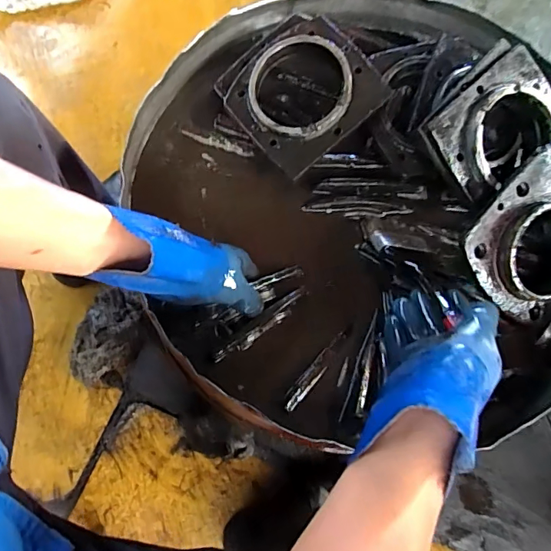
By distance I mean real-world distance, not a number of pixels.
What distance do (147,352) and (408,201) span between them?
554 mm

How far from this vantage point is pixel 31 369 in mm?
851

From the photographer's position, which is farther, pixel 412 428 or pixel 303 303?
pixel 303 303

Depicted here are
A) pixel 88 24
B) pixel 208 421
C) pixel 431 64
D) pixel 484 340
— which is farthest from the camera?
pixel 88 24

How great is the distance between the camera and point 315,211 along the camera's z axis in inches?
23.25

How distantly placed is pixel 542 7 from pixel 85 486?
4.727ft

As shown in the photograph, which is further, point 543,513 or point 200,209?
point 543,513

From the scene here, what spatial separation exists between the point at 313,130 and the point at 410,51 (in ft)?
0.527

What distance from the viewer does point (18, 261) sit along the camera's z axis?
1.236 feet

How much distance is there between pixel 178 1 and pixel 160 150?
2.504 feet

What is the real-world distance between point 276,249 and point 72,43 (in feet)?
2.906

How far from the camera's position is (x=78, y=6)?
44.49 inches

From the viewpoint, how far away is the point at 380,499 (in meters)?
0.320

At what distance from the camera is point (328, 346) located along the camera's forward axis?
543mm

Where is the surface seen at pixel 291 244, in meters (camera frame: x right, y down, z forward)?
(0.019, -0.037, 0.584)

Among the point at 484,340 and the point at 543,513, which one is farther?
the point at 543,513

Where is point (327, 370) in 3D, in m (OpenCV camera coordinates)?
(0.058, 0.109, 0.530)

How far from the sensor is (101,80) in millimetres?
1068

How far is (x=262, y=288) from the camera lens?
21.34 inches

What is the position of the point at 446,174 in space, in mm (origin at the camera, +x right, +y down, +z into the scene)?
(185, -109, 535)

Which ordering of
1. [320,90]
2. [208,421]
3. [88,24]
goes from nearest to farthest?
[320,90], [208,421], [88,24]

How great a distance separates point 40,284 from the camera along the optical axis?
900mm

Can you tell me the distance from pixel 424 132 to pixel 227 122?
0.792ft
